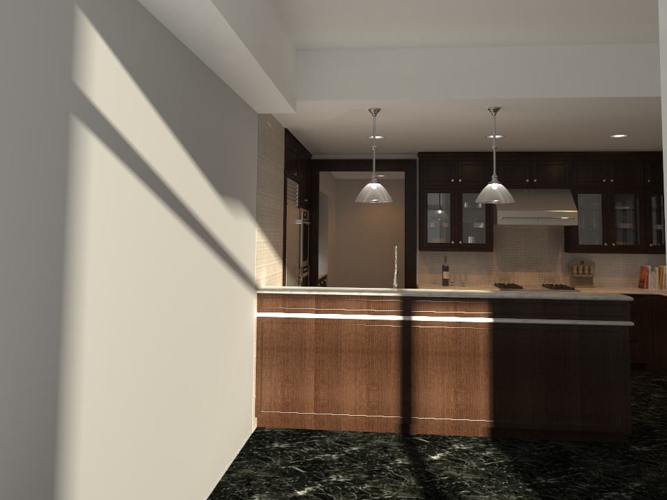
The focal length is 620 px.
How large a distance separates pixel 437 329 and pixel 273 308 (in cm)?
128

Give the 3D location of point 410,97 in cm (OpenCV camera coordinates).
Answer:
(60, -119, 476)

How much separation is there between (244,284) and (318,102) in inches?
61.5

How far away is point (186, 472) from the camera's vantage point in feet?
10.9

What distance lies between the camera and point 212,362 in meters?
3.76

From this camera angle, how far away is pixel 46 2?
5.94ft

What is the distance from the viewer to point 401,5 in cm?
385

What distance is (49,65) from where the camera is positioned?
185 centimetres

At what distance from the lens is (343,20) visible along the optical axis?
4125 mm

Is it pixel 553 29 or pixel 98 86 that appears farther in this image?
pixel 553 29

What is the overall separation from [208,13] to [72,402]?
5.40 ft

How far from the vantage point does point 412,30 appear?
432 centimetres

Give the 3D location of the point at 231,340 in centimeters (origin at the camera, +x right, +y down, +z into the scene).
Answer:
(-68, 60, 420)

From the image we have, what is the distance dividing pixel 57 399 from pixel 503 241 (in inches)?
268

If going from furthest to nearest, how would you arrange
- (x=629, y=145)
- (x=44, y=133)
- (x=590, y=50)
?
1. (x=629, y=145)
2. (x=590, y=50)
3. (x=44, y=133)

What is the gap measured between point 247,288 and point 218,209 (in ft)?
3.27

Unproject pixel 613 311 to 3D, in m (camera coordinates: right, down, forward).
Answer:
(2.10, 0.46, 4.75)

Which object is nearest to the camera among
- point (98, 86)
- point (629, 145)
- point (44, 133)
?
point (44, 133)

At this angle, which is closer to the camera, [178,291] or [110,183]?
[110,183]

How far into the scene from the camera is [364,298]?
193 inches

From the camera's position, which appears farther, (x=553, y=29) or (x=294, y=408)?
(x=294, y=408)

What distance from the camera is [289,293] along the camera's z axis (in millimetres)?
4942

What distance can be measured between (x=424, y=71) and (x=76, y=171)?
3322mm
